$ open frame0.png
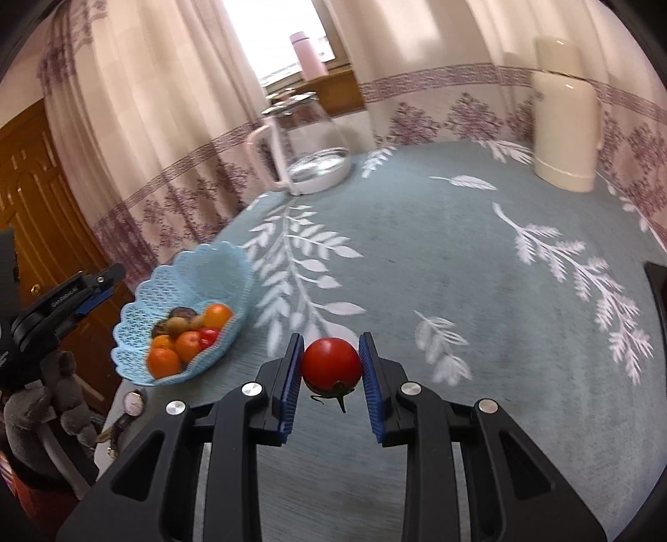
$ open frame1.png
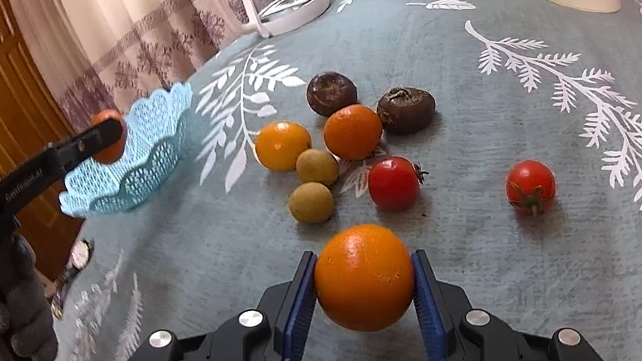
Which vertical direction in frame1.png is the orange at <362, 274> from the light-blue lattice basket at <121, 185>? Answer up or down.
Down.
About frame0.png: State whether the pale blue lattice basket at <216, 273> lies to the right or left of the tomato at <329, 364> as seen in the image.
Left.
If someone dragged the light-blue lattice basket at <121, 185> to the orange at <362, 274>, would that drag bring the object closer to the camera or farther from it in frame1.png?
Closer.
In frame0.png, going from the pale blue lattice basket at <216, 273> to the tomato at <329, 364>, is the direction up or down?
Down.
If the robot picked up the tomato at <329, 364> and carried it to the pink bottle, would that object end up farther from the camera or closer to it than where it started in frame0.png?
Farther.
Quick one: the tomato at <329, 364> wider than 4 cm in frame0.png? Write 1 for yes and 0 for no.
0
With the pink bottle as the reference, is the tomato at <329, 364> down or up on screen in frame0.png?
Down.
